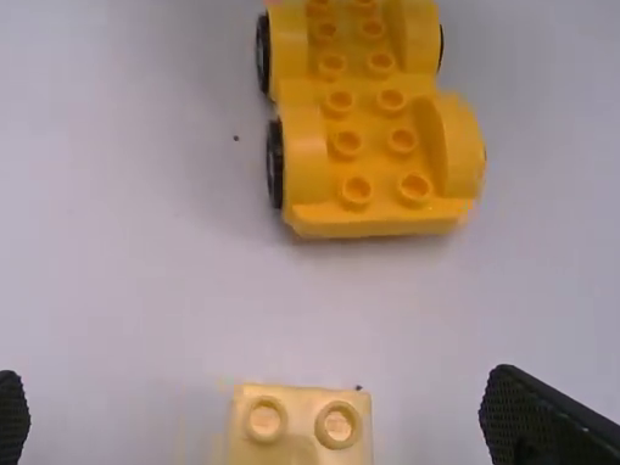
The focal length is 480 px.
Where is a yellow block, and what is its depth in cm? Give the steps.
Location: (301, 453)
Endpoints: (229, 447), (370, 447)
Size in the image = 370 − 229 = 141 px
Physical size ≈ 3.1 cm
Depth = focal length × physical size / size in the image = 480 × 3.1 / 141 = 10.6 cm
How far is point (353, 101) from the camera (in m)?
0.145
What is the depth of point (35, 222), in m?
0.150
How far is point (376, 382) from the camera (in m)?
0.128
